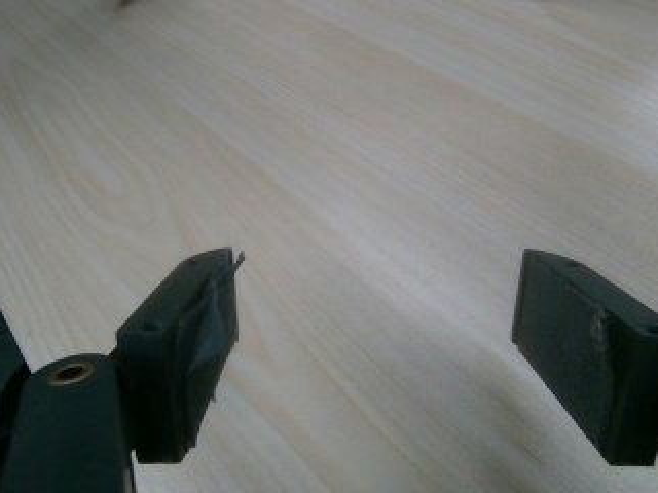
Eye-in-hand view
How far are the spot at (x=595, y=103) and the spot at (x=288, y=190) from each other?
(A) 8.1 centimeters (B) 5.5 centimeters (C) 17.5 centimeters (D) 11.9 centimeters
(D)
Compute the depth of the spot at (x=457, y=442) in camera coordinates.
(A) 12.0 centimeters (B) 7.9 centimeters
(A)
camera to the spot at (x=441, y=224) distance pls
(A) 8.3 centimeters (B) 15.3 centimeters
(B)
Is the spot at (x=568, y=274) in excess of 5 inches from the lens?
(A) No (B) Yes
(A)
